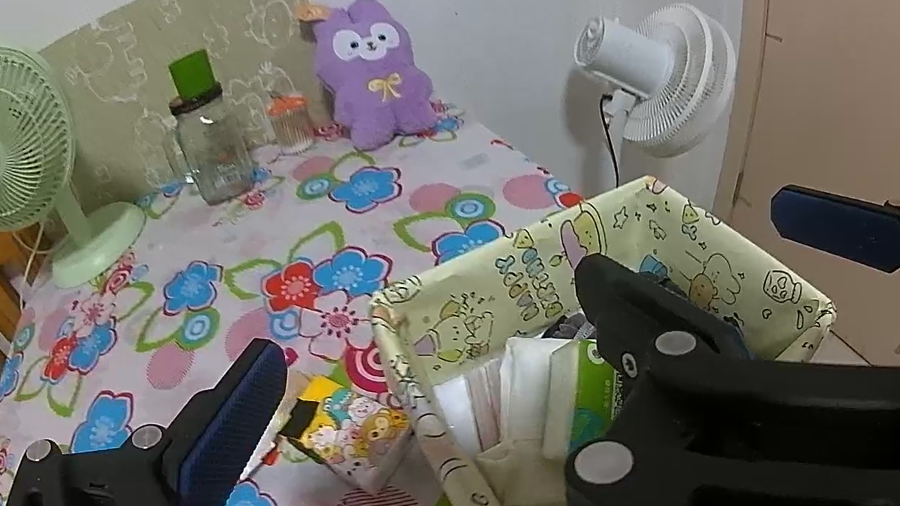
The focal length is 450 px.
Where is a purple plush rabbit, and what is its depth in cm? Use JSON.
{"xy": [366, 64], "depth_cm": 53.9}
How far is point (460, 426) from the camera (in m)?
0.24
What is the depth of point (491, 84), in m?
0.77
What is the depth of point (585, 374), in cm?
17.7
